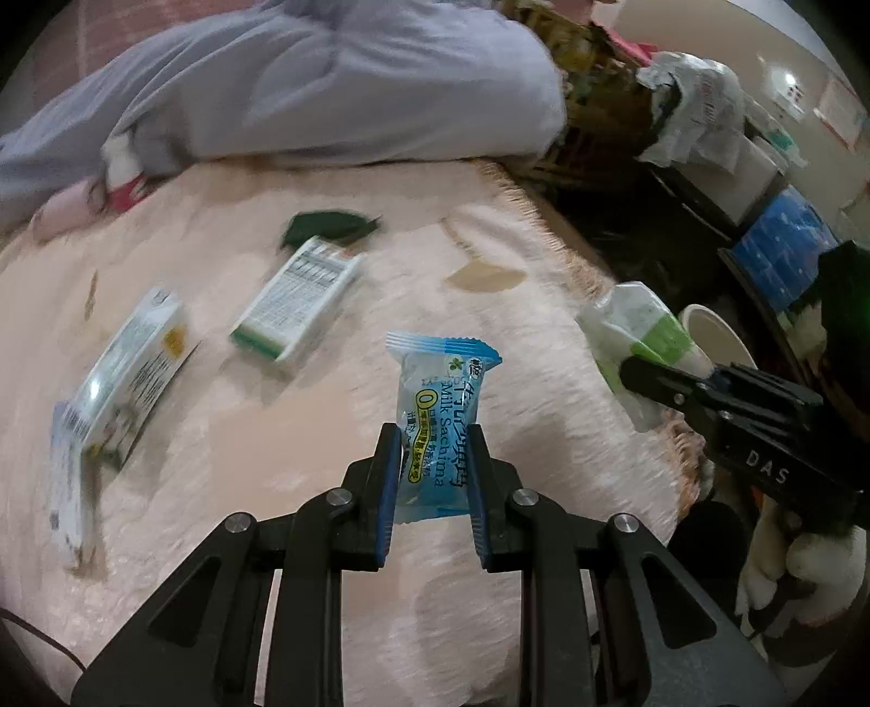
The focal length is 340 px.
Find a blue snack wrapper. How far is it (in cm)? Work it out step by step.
Position in the image: (438, 414)
Opposite edges: (443, 337), (450, 516)
Size in pixels = sqrt((450 - 443)^2 + (516 - 337)^2) = 179 px
Actual size: about 6.9 cm
Distance from the camera = focal length * actual size / size in pixels = 340 * 6.9 / 179 = 13.1 cm
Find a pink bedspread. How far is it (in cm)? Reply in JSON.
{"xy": [272, 463], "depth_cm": 17.4}
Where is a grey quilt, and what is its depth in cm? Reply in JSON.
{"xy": [305, 82], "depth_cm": 22.1}
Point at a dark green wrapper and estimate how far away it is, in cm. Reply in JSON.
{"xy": [327, 226], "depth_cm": 25.6}
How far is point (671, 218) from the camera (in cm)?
103.0
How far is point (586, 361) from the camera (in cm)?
24.7
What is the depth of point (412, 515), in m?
0.11
